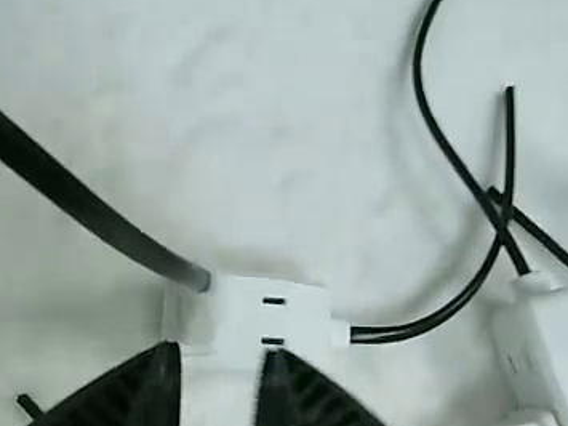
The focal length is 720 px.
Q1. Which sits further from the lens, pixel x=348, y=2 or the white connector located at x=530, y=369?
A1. The farther one is pixel x=348, y=2.

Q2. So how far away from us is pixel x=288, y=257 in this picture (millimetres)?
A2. 232 millimetres.

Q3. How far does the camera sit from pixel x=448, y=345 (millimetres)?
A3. The camera is 235 millimetres from pixel x=448, y=345.

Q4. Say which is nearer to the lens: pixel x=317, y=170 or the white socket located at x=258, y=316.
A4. Pretty sure it's the white socket located at x=258, y=316.

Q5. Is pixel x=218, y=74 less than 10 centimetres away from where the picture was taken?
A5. no

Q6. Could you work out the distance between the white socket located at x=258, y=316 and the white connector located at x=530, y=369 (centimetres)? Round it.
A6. About 9 centimetres apart.

